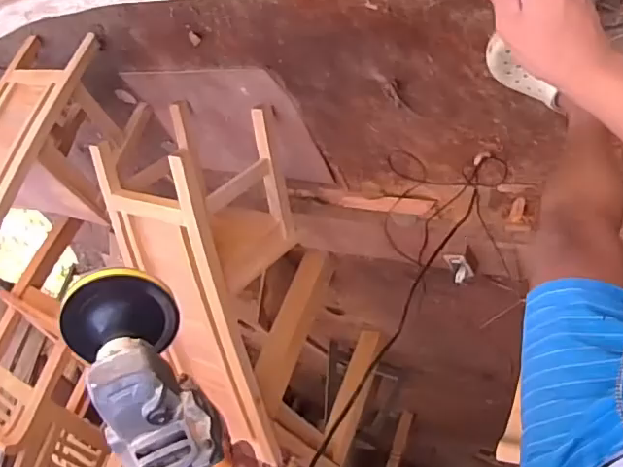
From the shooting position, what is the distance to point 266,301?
2.39 metres

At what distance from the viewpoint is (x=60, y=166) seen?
1.75 m

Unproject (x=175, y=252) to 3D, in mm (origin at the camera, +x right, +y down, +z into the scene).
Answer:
(-399, 63, 1716)

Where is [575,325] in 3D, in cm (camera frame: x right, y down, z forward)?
(24.9, 9.4, 53.5)

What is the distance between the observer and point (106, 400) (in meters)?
0.33

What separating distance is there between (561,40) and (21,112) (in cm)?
178.9

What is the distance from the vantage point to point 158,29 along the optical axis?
1.64 metres

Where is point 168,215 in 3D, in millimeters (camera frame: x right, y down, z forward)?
(-401, -39, 1638)

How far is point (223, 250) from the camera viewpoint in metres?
1.77

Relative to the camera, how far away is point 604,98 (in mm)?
334

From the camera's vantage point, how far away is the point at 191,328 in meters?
1.88

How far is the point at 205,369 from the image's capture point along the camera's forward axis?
1912 millimetres

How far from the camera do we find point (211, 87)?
1822 mm
